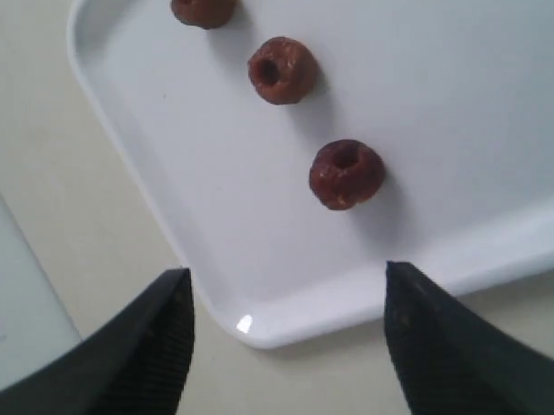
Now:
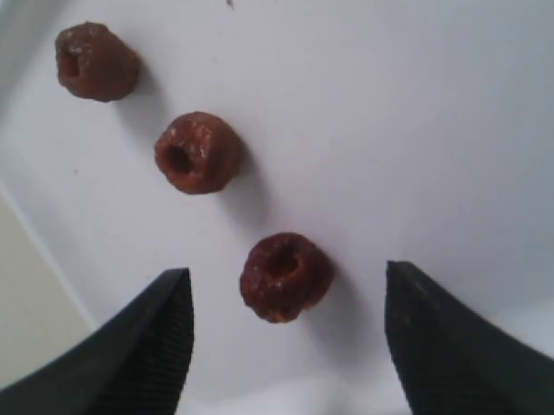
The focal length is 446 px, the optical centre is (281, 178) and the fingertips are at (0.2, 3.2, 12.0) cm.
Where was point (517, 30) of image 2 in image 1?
out of view
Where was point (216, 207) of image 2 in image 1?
[289, 120]
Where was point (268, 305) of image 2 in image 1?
[332, 190]
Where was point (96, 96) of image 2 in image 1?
[200, 23]
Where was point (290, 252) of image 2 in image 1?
[353, 152]
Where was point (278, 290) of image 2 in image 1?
[342, 176]
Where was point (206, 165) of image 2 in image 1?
[292, 75]
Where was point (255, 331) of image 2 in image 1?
[311, 220]
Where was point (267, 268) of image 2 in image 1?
[333, 161]
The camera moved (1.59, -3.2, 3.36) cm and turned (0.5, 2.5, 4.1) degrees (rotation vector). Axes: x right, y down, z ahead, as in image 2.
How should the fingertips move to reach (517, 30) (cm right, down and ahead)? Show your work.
Match in image 1: out of view, so can't triangulate
Depth by eye ≈ 10.0 cm
Right of the camera = (x − centre x) × depth / focal length = (517 − 281) × 10.0 / 446 = 5.3 cm
Down from the camera = (y − centre y) × depth / focal length = (30 − 178) × 10.0 / 446 = -3.3 cm
From the fingertips = (right, down, depth) − fingertips = (5.3, -3.3, 10.0) − (0.2, 3.2, 12.0) = (5.1, -6.5, -2.0) cm
Would closing now pinch that exact spot? no
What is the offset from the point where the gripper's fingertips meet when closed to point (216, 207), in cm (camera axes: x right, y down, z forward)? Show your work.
Match in image 1: (289, 120)
Lens distortion: small
With the camera's turn undone = (289, 120) rotated by (-0.5, -2.5, -4.1) degrees = (266, 124)
Disparity in y = 124 − 207 = -83 px
Pixels from centre = 124 − 178 = -54 px
Depth = (focal length × move down − pixels from centre × move ahead) / disparity = (446 × (-3.2) − (-54) × 3.36) / (-83) = (-1427.2 − (-181.44)) / (-83) = -1245.76 / (-83) = 15.0 cm
Right of the camera = (x − centre x) × depth / focal length = (216 − 281) × 15.0 / 446 = -2.2 cm
Down from the camera = (y − centre y) × depth / focal length = (207 − 178) × 15.0 / 446 = 1.0 cm
From the fingertips = (right, down, depth) − fingertips = (-2.2, 1.0, 15.0) − (0.2, 3.2, 12.0) = (-2.4, -2.2, 3.0) cm
Would closing now pinch that exact spot? no
